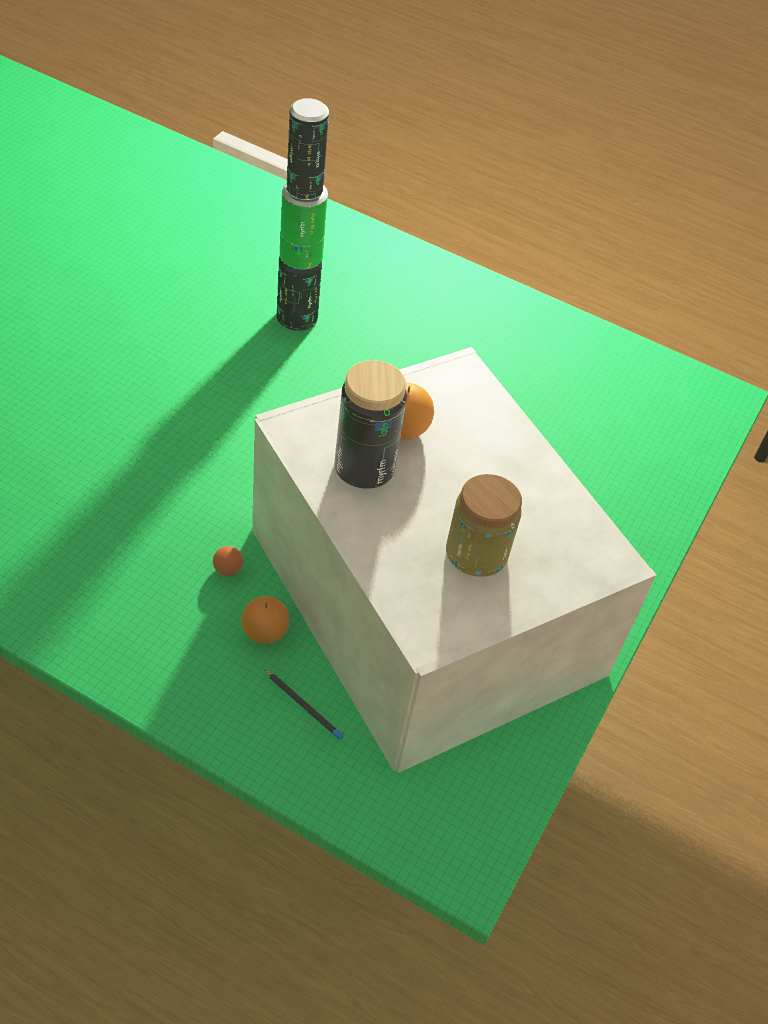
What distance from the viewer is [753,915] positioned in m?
2.153

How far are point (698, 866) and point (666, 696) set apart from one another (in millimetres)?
361

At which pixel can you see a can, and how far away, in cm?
(302, 230), 172.0 cm

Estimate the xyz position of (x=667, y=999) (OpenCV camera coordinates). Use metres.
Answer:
(0.488, 0.840, 2.042)

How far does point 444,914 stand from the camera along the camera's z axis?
1316mm

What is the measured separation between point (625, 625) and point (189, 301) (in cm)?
89.7

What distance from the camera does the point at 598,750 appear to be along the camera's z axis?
91.93 inches

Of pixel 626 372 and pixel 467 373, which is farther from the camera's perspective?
pixel 626 372

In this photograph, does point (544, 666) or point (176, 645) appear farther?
point (176, 645)

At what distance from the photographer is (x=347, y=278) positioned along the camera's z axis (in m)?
1.967

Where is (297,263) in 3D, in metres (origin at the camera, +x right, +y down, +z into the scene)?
(-0.129, -0.370, 1.767)

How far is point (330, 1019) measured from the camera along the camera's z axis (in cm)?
196.6

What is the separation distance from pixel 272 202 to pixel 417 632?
1.071 meters

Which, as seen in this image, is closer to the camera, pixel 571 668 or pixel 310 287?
pixel 571 668

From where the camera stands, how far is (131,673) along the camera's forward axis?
1.457 metres

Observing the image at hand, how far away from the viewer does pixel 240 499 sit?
164.7 cm

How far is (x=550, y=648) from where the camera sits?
1.359 meters

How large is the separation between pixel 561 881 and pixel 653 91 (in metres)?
2.760
